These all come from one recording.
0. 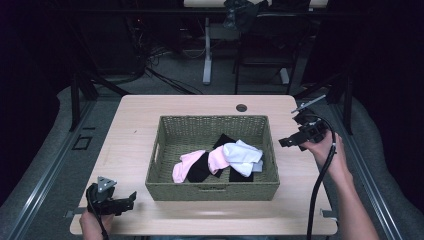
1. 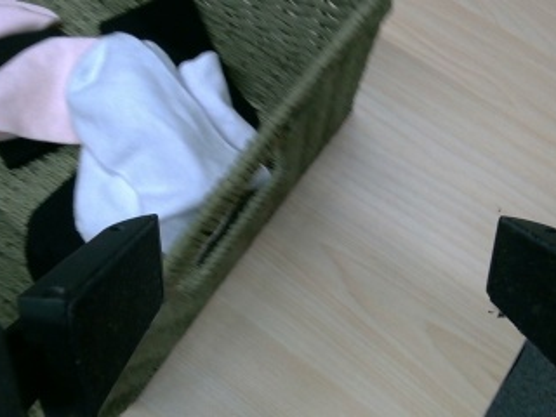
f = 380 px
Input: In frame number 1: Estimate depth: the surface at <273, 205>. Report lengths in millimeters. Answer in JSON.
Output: {"result_mm": 243}
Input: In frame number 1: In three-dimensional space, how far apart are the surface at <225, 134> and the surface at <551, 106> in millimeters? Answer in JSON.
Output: {"result_mm": 240}
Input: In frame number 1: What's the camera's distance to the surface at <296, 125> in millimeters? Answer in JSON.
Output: {"result_mm": 171}
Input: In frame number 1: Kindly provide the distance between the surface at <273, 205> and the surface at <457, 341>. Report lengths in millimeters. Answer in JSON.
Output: {"result_mm": 149}
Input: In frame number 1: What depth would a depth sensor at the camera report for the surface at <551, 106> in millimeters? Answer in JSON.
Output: {"result_mm": 270}
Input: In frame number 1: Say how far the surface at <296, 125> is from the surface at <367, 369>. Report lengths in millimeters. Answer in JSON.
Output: {"result_mm": 166}
